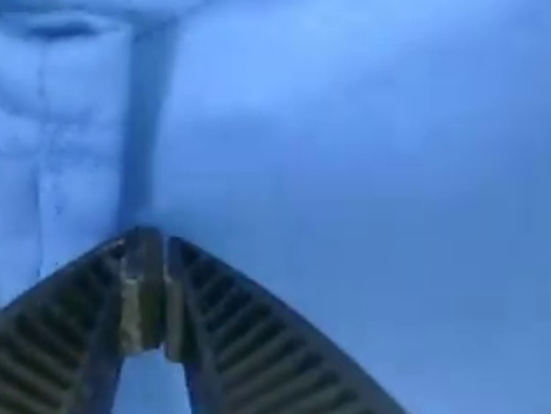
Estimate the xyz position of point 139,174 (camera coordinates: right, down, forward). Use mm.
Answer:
(-24, -6, 138)

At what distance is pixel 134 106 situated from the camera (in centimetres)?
13.1

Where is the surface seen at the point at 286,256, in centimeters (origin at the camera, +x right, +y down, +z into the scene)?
(0.2, 0.9, 15.0)

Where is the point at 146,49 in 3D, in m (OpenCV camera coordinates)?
(-0.021, -0.026, 0.127)

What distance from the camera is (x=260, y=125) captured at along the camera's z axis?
136mm

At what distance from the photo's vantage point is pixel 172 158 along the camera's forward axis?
13.7 centimetres

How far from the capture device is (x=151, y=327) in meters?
0.123

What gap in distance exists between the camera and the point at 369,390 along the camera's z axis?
3.87 inches

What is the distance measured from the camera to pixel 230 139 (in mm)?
137

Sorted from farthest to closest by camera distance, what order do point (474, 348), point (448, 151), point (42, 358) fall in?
1. point (474, 348)
2. point (448, 151)
3. point (42, 358)

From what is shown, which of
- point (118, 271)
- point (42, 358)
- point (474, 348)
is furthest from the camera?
point (474, 348)

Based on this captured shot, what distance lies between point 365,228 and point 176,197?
36mm

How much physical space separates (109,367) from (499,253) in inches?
3.10

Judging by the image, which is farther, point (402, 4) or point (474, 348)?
point (474, 348)

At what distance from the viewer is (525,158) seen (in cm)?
14.5

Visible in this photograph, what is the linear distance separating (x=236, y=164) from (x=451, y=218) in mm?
42

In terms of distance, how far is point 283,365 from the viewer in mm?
103

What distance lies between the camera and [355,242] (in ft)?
0.492

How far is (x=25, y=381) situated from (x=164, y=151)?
0.170ft

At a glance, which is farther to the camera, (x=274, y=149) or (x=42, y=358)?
(x=274, y=149)

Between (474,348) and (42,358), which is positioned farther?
(474,348)

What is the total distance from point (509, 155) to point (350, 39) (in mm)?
37
